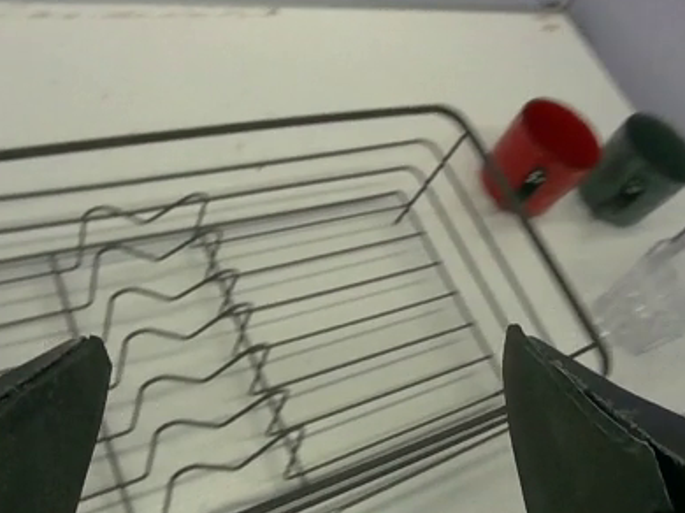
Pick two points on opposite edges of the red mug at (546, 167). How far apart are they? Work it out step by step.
Real span ~ 8.0 cm
Endpoints: (508, 129), (569, 190)
Apparent span = sqrt((569 - 508)**2 + (190 - 129)**2) = 86 px
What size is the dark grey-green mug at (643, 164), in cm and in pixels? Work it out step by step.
Real span ~ 12.1 cm
Endpoints: (594, 215), (677, 131)
Apparent span = sqrt((677 - 594)**2 + (215 - 131)**2) = 118 px
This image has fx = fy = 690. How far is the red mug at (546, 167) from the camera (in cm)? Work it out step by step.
Distance from the camera = focal length * real span / apparent span = 690 * 8.0 / 86 = 64.2 cm
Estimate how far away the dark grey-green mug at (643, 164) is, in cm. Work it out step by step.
Distance from the camera = focal length * real span / apparent span = 690 * 12.1 / 118 = 70.8 cm
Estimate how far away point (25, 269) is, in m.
0.479
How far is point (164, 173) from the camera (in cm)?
56.4
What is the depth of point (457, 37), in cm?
81.7
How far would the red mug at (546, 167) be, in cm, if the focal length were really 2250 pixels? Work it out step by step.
Distance from the camera = focal length * real span / apparent span = 2250 * 8.0 / 86 = 209.3 cm
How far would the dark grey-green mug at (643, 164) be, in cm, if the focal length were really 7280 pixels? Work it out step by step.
Distance from the camera = focal length * real span / apparent span = 7280 * 12.1 / 118 = 746.5 cm
